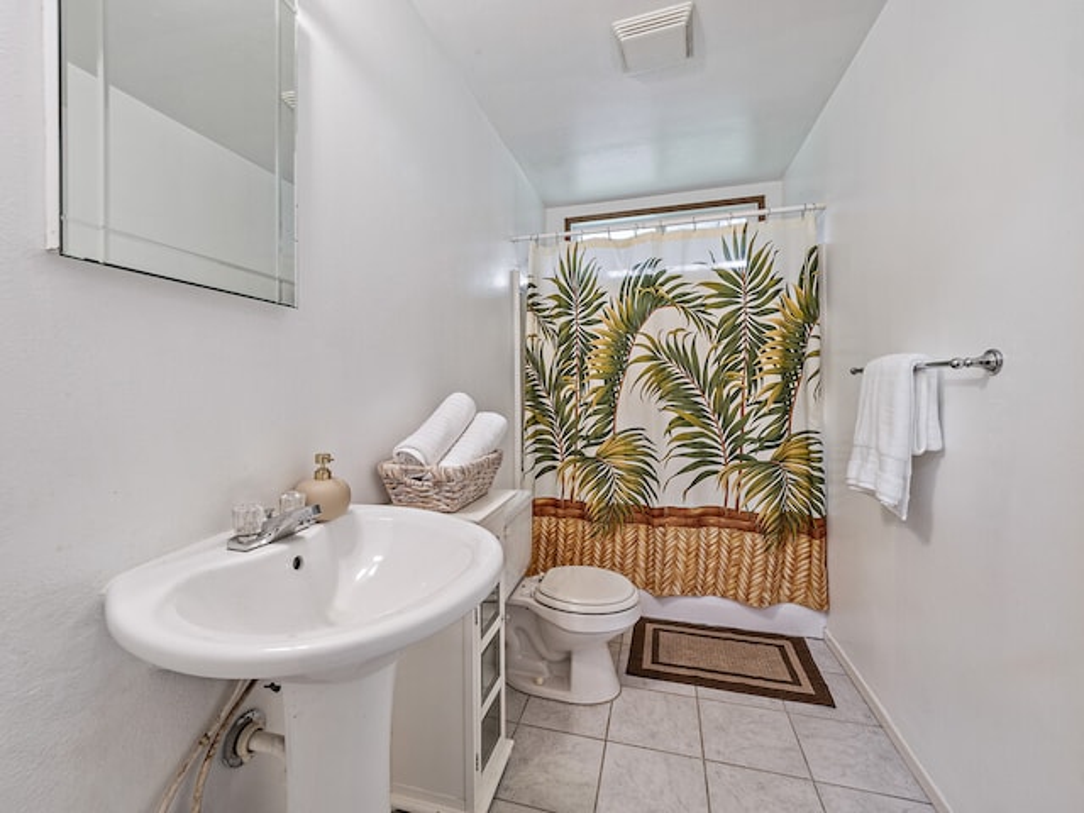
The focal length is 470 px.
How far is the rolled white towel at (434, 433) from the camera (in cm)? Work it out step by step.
Edge pixels: (397, 462), (468, 394)
True size ≈ 27.4 cm
Apparent size = √((468 - 397)² + (462 - 394)²) = 98 px
Distance = focal length · true size / apparent size = 470 · 27.4 / 98 = 131.4 cm
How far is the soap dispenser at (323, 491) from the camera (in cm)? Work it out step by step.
Edge pixels: (314, 456), (347, 512)
True size ≈ 12.7 cm
Apparent size = √((347 - 314)² + (512 - 456)²) = 65 px
Distance = focal length · true size / apparent size = 470 · 12.7 / 65 = 91.8 cm
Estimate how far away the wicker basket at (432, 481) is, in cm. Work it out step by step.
Edge pixels: (378, 475), (502, 463)
True size ≈ 31.7 cm
Apparent size = √((502 - 378)² + (475 - 463)²) = 125 px
Distance = focal length · true size / apparent size = 470 · 31.7 / 125 = 119.2 cm
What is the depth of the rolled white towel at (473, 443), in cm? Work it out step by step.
Edge pixels: (496, 413), (455, 467)
True size ≈ 20.1 cm
Apparent size = √((496 - 455)² + (467 - 413)²) = 68 px
Distance = focal length · true size / apparent size = 470 · 20.1 / 68 = 138.9 cm
